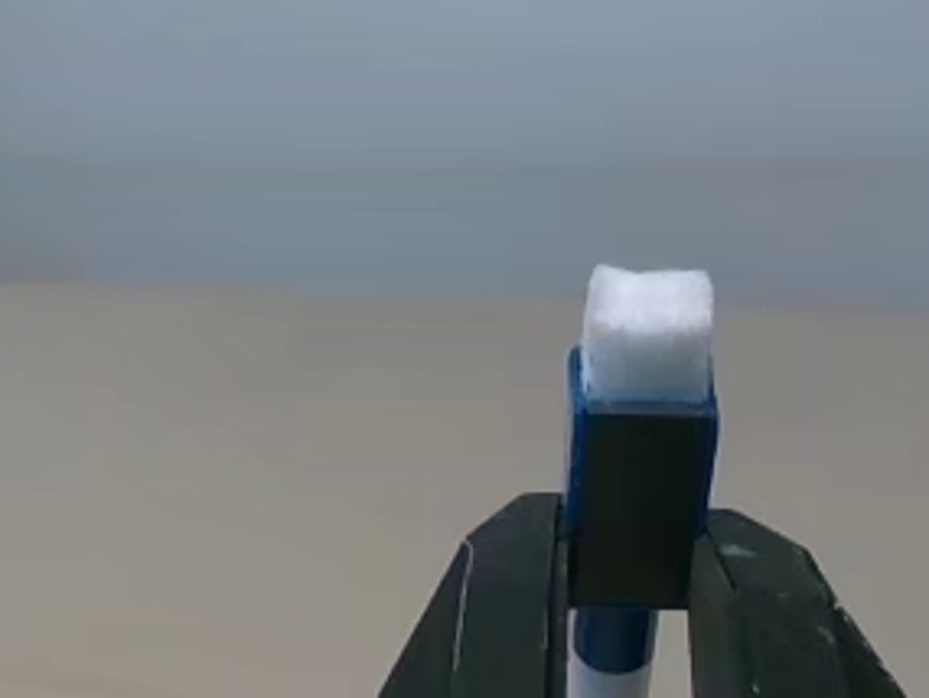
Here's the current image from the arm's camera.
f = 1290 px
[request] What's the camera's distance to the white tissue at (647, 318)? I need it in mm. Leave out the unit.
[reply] 114
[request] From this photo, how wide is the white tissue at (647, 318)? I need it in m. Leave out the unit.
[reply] 0.011
